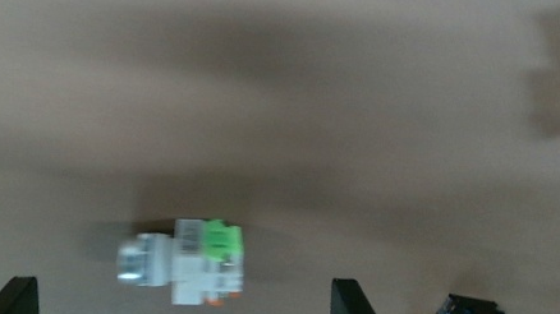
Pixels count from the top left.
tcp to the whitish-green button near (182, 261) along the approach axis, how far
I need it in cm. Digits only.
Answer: 8.7
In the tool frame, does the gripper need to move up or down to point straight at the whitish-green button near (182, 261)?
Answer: down
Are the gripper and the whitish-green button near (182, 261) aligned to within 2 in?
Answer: Yes.
